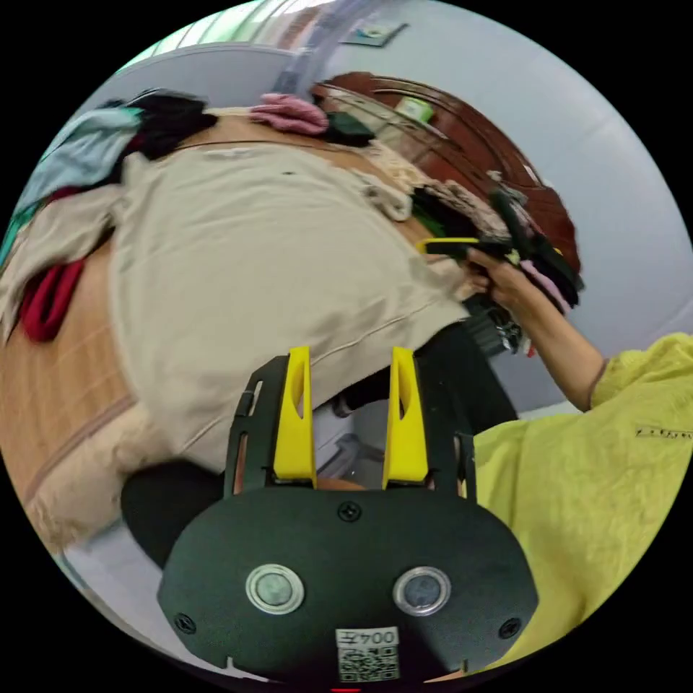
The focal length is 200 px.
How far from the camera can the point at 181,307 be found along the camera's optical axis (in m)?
0.244

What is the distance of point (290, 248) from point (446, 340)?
38.6 centimetres

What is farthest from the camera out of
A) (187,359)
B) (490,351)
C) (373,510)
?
(490,351)

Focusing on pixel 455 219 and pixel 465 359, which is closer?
pixel 465 359

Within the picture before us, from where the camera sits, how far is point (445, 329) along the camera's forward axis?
1.449 feet

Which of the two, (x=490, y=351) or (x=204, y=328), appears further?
(x=490, y=351)

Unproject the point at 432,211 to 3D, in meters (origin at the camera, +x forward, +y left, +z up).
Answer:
(0.713, -0.364, 0.613)

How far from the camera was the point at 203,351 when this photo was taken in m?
0.242

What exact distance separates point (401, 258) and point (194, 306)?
503mm

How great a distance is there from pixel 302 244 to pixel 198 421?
14.92 inches

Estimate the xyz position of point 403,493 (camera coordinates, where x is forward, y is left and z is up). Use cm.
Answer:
(5.0, -1.6, -4.1)

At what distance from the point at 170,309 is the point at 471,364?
573 millimetres

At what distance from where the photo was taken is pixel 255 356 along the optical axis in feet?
0.905

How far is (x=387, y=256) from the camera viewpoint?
49.7 cm

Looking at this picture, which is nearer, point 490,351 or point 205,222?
point 205,222

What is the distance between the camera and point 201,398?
21.9cm

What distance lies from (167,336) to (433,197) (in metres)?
0.979

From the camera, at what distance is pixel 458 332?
0.440 m

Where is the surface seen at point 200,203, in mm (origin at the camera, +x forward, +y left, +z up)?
(316, 342, 343)

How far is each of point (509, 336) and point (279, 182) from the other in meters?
1.263

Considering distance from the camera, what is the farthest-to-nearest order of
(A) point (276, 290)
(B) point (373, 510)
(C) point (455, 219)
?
(C) point (455, 219) → (A) point (276, 290) → (B) point (373, 510)

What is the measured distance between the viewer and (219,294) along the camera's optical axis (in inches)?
10.89

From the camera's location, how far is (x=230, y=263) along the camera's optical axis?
30.4cm
